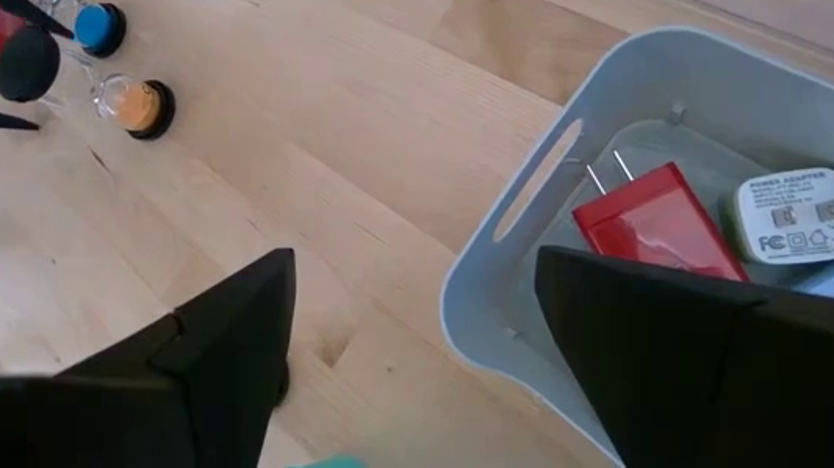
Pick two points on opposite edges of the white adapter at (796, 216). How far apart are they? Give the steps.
Physical span ≈ 3.2 cm
Opposite edges: (791, 171), (803, 263)
Span in the image = sqrt((803 - 791)^2 + (263 - 171)^2) = 93 px
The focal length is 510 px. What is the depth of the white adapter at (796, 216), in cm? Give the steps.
Depth = focal length * physical span / span in the image = 510 * 3.2 / 93 = 17.5 cm
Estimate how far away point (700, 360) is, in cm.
6.3
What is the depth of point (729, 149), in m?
0.222
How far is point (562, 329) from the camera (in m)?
0.097
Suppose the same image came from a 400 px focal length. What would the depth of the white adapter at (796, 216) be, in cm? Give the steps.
Depth = focal length * physical span / span in the image = 400 * 3.2 / 93 = 13.8 cm
